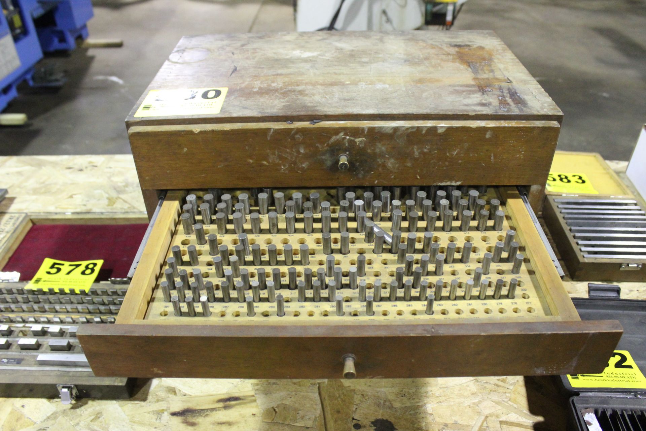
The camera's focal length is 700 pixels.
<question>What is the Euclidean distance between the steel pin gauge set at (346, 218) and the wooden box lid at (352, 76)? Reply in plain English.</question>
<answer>About 178mm.</answer>
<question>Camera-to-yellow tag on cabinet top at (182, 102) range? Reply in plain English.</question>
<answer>That's 749mm.</answer>
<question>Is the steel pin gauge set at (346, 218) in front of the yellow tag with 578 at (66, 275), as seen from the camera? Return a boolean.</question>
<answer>True</answer>
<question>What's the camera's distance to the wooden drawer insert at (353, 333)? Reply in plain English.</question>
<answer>Depth: 596mm.</answer>
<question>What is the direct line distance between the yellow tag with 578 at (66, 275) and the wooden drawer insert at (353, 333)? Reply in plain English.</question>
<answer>Best guess: 463mm.</answer>
